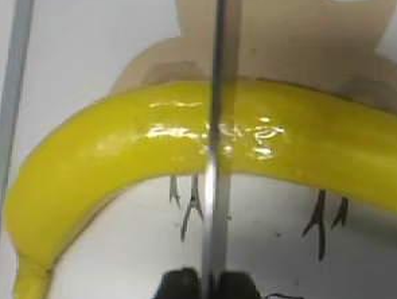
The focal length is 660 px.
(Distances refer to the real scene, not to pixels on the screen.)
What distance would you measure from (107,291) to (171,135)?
76mm

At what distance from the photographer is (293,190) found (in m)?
0.247

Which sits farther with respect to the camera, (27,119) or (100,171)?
(27,119)

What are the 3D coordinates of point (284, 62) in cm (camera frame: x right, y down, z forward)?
(3.2, -3.2, 24.7)

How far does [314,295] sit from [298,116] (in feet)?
0.234

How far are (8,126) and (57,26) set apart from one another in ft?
0.146

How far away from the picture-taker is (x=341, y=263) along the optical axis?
24.5 cm

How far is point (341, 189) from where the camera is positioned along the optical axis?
219 millimetres

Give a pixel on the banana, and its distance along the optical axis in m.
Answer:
[366,160], 0.214 m

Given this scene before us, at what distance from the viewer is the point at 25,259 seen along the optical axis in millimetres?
246

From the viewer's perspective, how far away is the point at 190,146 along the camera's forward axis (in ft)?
0.725

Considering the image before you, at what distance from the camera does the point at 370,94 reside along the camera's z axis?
0.795ft

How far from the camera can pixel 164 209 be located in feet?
0.835

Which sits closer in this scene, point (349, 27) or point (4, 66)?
point (349, 27)

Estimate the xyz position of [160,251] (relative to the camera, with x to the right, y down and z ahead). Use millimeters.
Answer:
(-15, 39, 255)

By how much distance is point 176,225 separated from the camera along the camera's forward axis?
0.833 feet

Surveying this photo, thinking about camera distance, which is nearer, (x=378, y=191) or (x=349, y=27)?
(x=378, y=191)

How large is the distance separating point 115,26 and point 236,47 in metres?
0.048
